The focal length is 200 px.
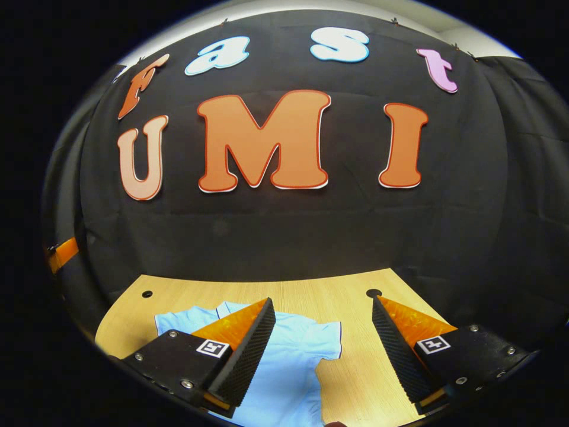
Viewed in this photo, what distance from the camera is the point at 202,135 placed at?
1.481 feet

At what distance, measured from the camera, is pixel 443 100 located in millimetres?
354

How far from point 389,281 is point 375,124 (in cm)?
59.2

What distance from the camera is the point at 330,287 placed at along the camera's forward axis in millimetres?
593

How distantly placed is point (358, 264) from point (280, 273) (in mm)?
283

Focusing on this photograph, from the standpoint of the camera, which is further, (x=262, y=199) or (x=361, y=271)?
(x=361, y=271)

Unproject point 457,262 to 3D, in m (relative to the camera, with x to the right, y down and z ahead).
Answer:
(0.624, 0.206, 0.459)

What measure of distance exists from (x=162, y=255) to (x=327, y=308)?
0.627 metres

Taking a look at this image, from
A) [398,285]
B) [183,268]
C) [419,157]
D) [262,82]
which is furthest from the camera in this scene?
[183,268]

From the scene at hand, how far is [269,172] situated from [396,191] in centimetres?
38.0

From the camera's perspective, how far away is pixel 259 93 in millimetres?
406

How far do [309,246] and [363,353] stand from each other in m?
0.393

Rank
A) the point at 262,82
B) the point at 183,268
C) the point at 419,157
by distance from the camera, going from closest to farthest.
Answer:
the point at 262,82 → the point at 419,157 → the point at 183,268

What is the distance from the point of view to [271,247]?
0.592m

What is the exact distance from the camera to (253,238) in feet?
1.899

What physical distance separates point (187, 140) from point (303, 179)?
36.2cm

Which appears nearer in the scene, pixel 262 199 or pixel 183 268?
pixel 262 199

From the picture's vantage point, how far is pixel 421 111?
0.386m

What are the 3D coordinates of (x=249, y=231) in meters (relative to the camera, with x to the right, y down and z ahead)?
(-0.106, 0.061, 0.568)

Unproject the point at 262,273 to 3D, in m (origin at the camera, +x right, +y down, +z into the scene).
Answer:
(-0.084, 0.236, 0.640)

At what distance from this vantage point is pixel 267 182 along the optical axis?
502 millimetres

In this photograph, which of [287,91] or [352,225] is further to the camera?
[352,225]

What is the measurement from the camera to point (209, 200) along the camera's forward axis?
0.525m
